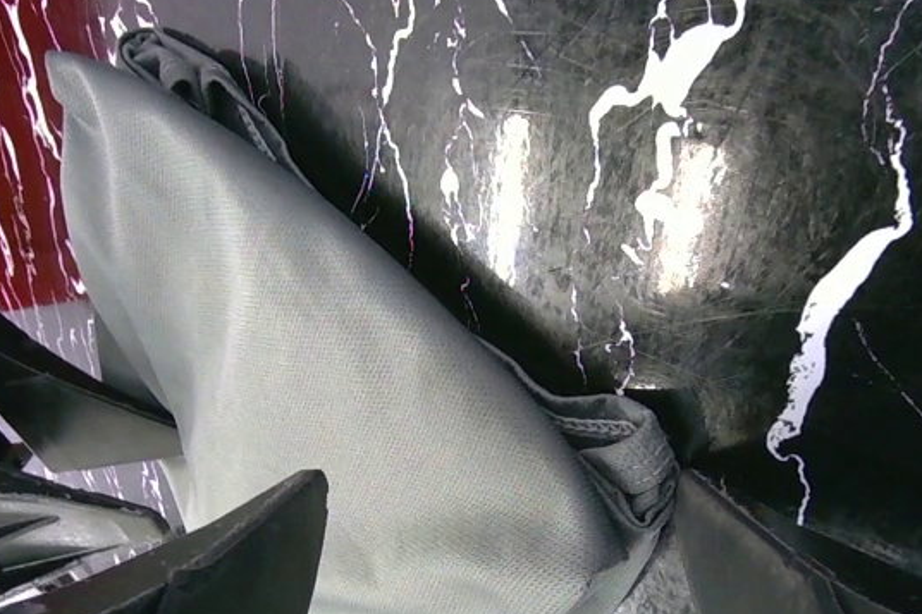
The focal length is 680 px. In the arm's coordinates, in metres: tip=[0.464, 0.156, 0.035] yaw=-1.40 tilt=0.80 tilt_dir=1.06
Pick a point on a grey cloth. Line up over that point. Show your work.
Grey cloth: at (497, 508)
Spot straight below the gripper: (525, 467)
Gap right in the image ≈ -0.006 m
Gap up in the image ≈ -0.013 m
Image right, in the arm's axes = (cos(yaw), sin(yaw)) = (cos(-1.40), sin(-1.40)) = (0.170, -0.985)
Image up, in the arm's axes = (-sin(yaw), cos(yaw)) = (0.985, 0.170)
Move = gap right × image right + gap up × image up = -0.006 × (0.170, -0.985) + (-0.013) × (0.985, 0.170) = (-0.014, 0.004) m
Target = tip + move = (0.464, 0.156) + (-0.014, 0.004) = (0.450, 0.160) m
Distance to move = √((-0.014)² + 0.004²) = 0.015 m
Lined up before the move (within 0.02 m)? 0.015 < 0.02, so yes
